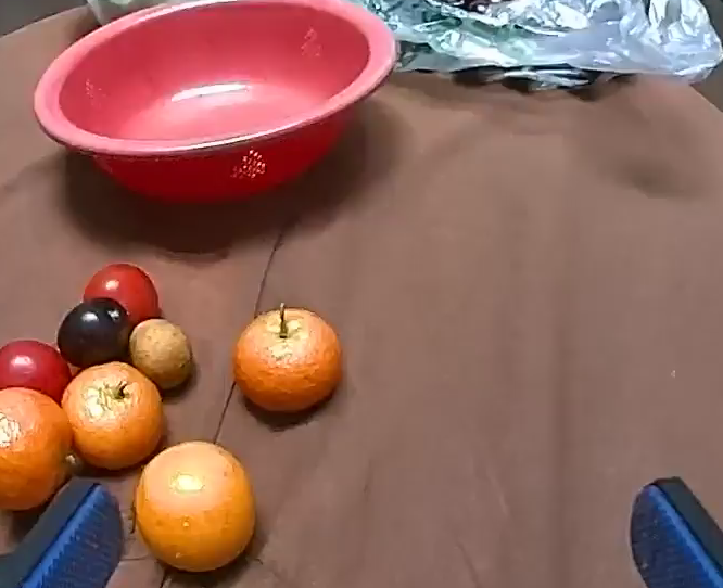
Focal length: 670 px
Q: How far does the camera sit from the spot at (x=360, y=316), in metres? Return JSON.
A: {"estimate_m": 0.273}
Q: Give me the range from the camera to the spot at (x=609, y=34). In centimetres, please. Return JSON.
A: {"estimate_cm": 32.3}
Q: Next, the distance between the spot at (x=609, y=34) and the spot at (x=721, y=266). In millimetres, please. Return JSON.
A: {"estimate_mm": 137}
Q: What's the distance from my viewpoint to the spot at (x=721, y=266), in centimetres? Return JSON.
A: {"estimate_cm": 29.2}
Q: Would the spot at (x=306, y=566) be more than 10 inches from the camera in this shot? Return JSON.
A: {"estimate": false}
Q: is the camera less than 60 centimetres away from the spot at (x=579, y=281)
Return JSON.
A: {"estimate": true}
